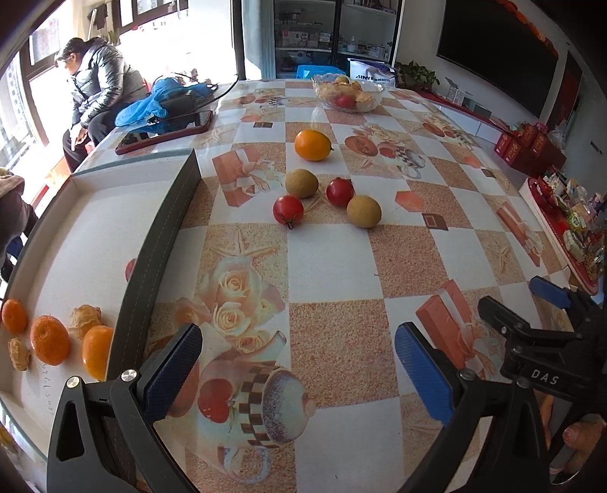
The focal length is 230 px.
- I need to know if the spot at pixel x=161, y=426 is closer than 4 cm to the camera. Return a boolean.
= false
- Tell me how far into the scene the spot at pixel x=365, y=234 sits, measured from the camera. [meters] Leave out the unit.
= 0.177
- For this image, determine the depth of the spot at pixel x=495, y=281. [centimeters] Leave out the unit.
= 15.6
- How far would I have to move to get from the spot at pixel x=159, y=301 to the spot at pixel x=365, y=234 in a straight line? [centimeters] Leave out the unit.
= 16.1
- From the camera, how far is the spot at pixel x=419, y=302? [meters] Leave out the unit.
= 0.147
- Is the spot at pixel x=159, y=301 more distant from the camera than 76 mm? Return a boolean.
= true
